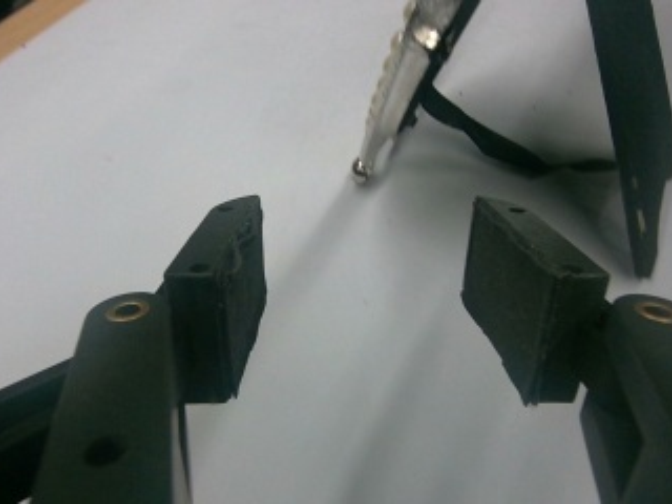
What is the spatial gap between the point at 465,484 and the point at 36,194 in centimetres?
22.9

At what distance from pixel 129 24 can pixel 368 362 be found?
28.9cm

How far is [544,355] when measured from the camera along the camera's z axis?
0.251 feet

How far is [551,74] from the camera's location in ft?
0.742

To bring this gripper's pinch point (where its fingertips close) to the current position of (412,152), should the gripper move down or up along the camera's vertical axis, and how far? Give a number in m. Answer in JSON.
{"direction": "up", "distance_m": 0.041}

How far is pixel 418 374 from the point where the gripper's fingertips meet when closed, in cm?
6.8

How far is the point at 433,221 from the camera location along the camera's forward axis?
7.32 inches

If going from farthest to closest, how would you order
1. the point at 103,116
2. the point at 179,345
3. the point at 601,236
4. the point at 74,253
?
the point at 103,116, the point at 74,253, the point at 601,236, the point at 179,345

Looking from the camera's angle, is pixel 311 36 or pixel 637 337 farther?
pixel 311 36

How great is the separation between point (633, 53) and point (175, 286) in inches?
5.88

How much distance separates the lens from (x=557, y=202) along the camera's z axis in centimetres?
18.3

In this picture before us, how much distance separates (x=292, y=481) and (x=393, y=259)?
0.086 metres

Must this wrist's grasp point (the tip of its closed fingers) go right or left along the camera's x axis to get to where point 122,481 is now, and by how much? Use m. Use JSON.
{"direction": "left", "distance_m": 0.028}

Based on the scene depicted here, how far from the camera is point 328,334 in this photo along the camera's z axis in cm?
16.4

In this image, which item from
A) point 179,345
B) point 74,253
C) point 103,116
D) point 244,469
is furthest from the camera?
point 103,116

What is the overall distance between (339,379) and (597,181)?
13.2 cm

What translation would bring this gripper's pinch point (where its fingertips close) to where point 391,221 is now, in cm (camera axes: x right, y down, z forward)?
(1.8, -0.8, 8.1)

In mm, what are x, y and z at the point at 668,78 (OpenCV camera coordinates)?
(158, -82, 214)

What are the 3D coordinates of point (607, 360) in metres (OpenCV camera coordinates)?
(0.043, 0.017, 0.071)

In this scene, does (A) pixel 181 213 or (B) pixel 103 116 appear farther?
(B) pixel 103 116

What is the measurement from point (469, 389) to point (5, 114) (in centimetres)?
29.5

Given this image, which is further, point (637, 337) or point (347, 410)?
point (347, 410)

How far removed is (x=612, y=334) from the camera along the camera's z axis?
7.1cm

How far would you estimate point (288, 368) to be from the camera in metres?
0.159

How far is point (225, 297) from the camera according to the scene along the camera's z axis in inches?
3.15

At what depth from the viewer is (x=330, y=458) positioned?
14.1 centimetres

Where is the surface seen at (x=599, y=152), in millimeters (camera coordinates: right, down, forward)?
(114, -43, 195)
